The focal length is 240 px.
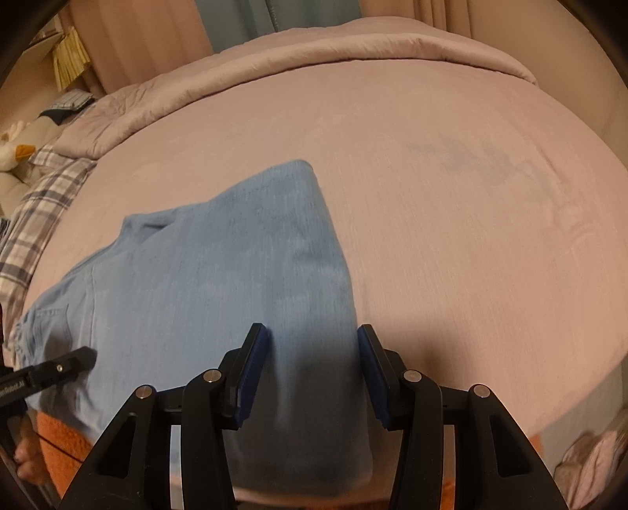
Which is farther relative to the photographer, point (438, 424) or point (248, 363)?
point (248, 363)

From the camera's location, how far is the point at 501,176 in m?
0.157

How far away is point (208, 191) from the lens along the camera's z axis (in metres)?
0.221

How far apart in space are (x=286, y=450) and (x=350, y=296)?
0.275ft

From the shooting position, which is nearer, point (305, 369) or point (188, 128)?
point (305, 369)

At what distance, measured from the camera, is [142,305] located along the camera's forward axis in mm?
148

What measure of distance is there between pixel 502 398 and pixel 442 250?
0.095m

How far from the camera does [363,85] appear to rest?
314mm

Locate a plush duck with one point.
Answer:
(12, 151)

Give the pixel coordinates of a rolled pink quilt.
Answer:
[353,47]

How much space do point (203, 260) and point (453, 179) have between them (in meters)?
0.197

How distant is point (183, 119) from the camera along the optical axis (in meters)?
0.432

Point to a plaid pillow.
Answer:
(35, 204)

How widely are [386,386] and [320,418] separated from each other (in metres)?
0.042

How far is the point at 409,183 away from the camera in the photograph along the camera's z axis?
0.553 ft

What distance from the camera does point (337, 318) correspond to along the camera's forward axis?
4.57 inches

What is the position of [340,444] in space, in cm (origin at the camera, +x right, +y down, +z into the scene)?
(1.3, 7.7, 8.6)

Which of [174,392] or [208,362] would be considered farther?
[208,362]

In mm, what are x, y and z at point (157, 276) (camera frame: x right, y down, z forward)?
(-113, 6, 155)

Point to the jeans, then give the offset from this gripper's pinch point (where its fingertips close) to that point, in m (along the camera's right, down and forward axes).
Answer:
(236, 275), offset (-0.045, -0.032, 0.010)

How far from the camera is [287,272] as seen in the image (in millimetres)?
131
